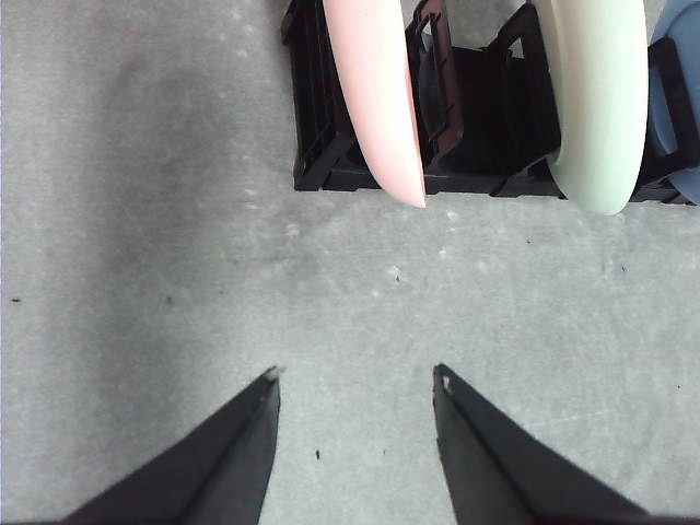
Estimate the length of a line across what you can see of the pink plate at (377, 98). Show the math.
Physical size: about 3.0 cm
Opposite edges: (347, 107), (413, 97)
Size in pixels = sqrt((413 - 347)^2 + (107 - 97)^2) = 67 px
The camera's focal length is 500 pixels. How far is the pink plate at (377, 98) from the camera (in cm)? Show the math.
Depth = focal length * physical size / size in pixels = 500 * 3.0 / 67 = 22.4 cm
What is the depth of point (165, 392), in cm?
27.2
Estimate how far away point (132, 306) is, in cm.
27.5
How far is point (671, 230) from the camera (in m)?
0.46
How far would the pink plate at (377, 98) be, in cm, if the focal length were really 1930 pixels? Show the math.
Depth = focal length * physical size / size in pixels = 1930 * 3.0 / 67 = 86.4 cm
